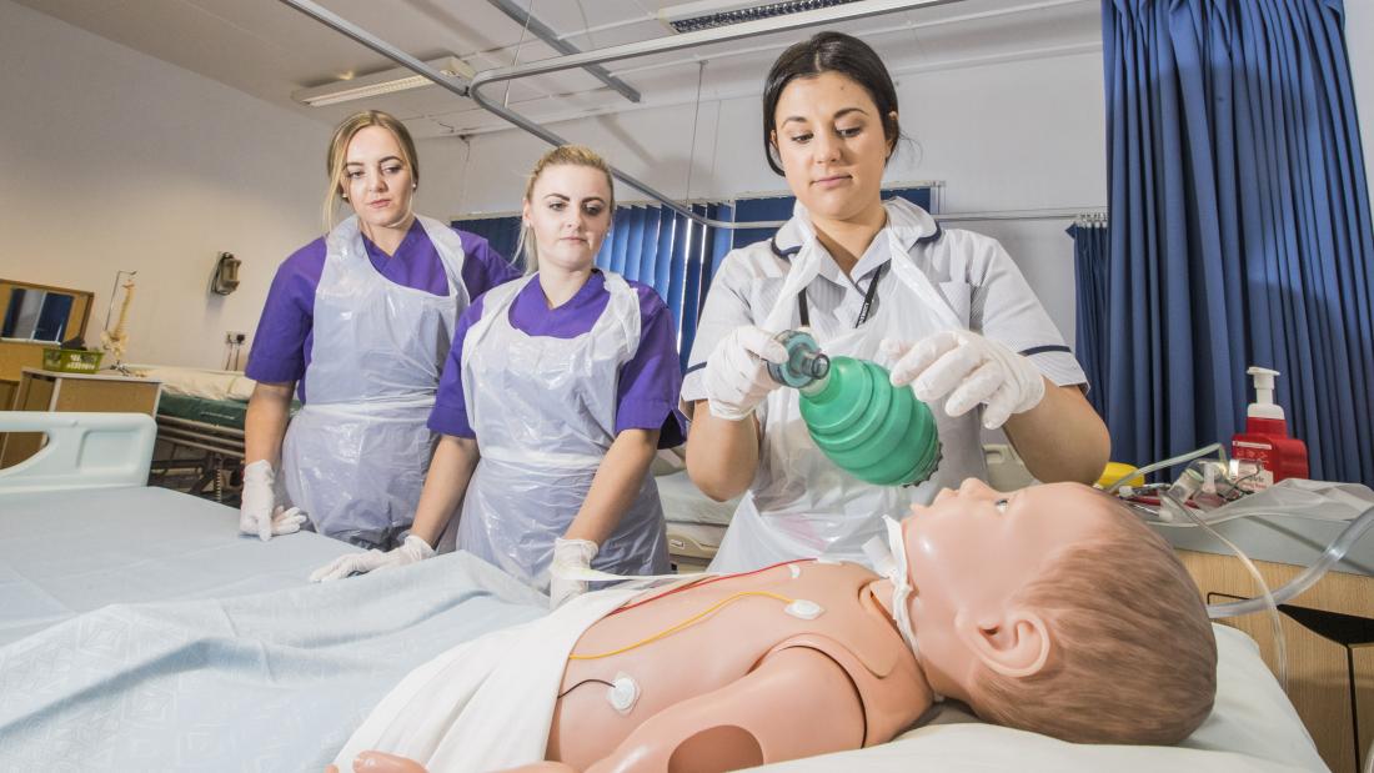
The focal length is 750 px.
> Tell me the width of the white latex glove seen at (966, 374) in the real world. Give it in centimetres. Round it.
9
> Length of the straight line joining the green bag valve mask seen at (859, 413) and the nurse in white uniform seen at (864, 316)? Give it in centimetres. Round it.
30
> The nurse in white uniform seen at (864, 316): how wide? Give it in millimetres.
484
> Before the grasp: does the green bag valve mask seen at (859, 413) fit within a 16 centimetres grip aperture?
yep
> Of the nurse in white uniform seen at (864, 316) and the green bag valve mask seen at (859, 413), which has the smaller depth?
green bag valve mask
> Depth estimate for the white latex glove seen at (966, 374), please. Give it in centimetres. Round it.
82
